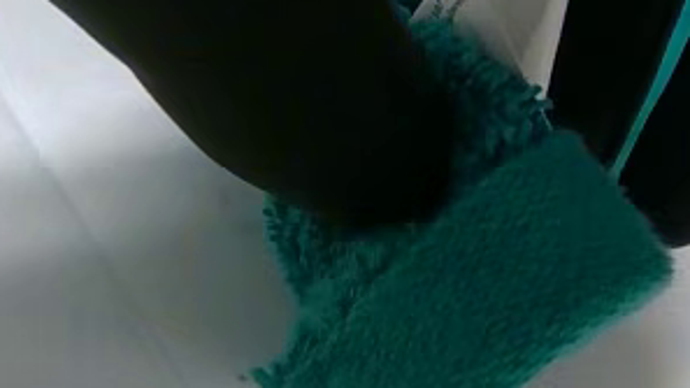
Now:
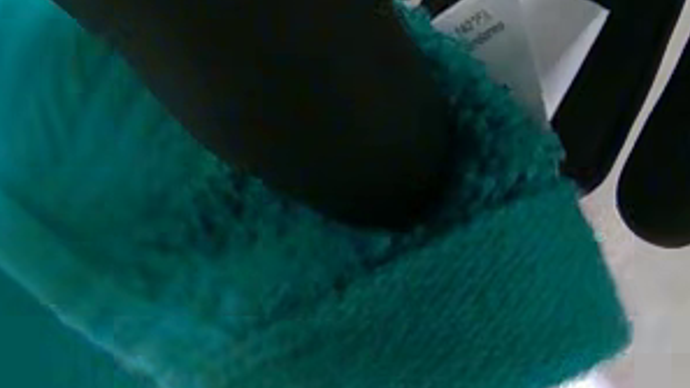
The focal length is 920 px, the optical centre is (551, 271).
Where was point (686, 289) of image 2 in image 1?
out of view
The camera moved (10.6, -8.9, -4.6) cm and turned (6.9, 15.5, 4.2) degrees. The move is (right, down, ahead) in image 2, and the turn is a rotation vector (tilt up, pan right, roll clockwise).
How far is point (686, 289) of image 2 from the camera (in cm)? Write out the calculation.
Match in image 1: out of view, so can't triangulate
Estimated depth ≈ 62.4 cm
